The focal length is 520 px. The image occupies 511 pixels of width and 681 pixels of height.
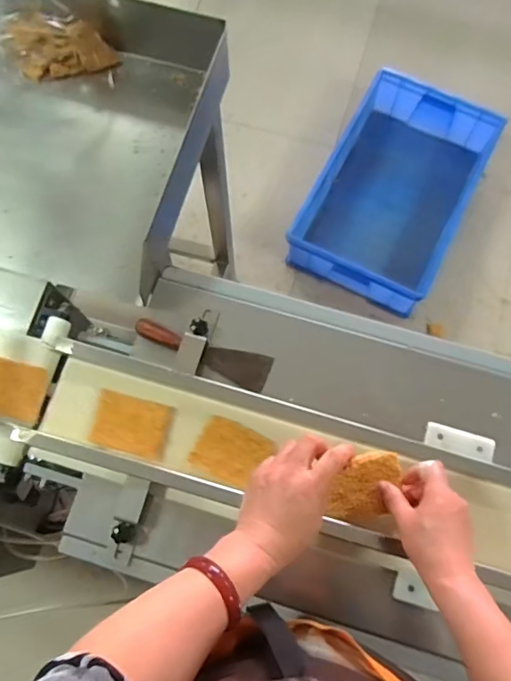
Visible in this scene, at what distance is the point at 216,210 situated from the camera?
1103mm

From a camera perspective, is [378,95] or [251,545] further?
[378,95]

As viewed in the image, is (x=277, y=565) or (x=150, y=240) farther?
(x=150, y=240)

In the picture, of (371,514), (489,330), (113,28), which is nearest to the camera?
(371,514)

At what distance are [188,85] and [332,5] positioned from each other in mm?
1219

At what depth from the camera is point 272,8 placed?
172.8 centimetres

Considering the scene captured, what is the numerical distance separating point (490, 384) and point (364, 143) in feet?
3.70

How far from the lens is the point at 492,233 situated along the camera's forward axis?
4.819 feet

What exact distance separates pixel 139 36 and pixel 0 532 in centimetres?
80.6

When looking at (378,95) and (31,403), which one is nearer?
(31,403)

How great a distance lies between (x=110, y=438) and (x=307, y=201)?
1.01m

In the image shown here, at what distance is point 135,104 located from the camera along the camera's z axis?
0.86m

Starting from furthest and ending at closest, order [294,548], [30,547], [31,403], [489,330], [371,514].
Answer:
[489,330] > [30,547] > [31,403] > [371,514] > [294,548]

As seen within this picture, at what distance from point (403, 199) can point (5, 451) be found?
4.234 feet

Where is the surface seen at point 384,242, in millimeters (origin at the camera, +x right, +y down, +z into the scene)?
(364, -272, 1477)

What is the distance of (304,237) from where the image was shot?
4.674 ft

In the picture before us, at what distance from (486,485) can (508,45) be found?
1.70 meters

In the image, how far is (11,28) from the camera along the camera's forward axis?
0.78 meters

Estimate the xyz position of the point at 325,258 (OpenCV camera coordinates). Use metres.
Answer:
(0.184, -0.216, 1.391)

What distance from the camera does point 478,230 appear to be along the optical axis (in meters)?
1.46

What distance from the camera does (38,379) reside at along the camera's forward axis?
2.175ft

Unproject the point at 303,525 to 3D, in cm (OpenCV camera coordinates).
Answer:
(4.6, 17.7, 48.3)

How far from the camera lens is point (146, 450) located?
623 millimetres
